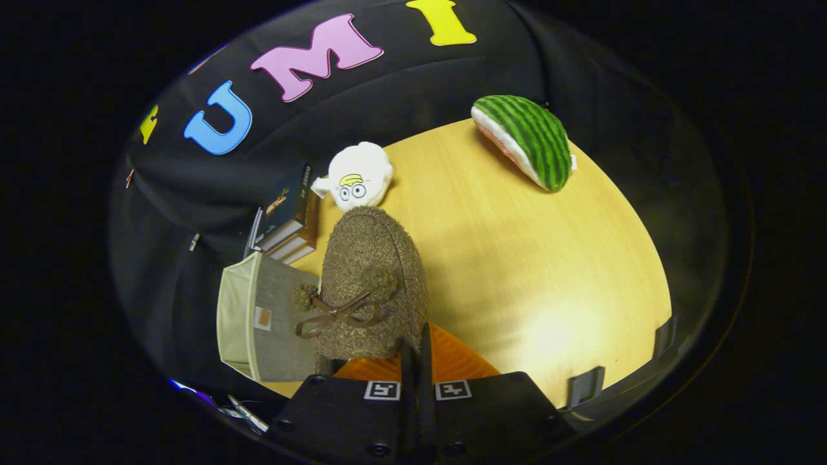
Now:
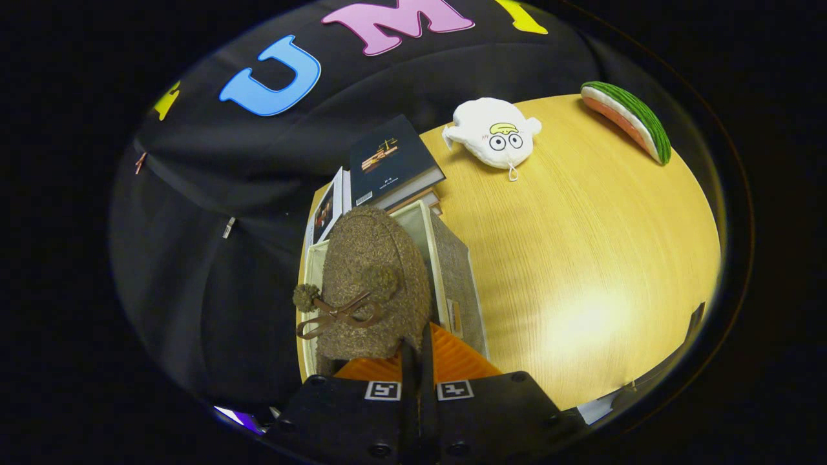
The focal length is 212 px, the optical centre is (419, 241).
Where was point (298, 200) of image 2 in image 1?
[247, 223]
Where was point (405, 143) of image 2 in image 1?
[291, 194]
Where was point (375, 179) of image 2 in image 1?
[267, 224]
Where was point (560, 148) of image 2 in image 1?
[419, 188]
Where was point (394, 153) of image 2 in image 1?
[282, 203]
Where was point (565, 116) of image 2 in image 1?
[449, 147]
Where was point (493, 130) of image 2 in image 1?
[342, 182]
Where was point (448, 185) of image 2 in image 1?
[322, 227]
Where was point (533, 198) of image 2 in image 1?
hidden
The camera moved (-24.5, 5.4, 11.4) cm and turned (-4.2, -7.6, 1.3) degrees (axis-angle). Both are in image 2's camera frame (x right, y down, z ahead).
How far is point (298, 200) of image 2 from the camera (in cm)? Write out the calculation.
Same point in image 1: (247, 223)
Lens distortion: too large to triangulate
Depth by eye ≈ 81.9 cm
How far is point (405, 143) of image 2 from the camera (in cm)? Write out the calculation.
Same point in image 1: (291, 194)
Lens distortion: too large to triangulate
Depth by eye ≈ 37.8 cm
